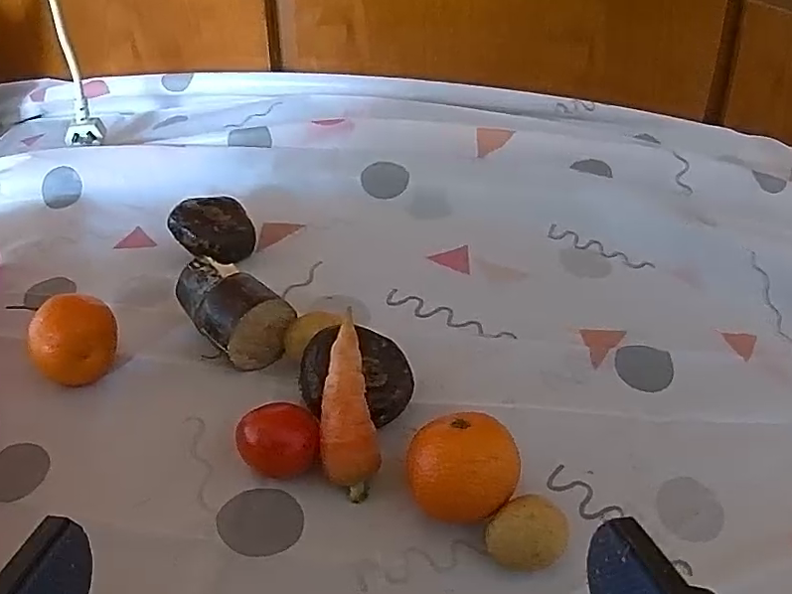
Q1. Along the image's horizontal, which way should someone push the carrot to move it toward the small yellow fruit located at x=525, y=536, left or right?
A1. Right

Q2. Which half of the picture would contain the small yellow fruit located at x=525, y=536, left or right, after a flip that keeps the top and bottom edges where they are?
A2. Left

Q3. Sweeping upward from the bottom border of the picture, would the carrot be reached before the small yellow fruit located at x=525, y=536?
A3. No

Q4. If one arm comes in from the left edge of the photo and another from the right, which arm is nearer to the red tomato located at x=276, y=437, right or left?
A4. Left

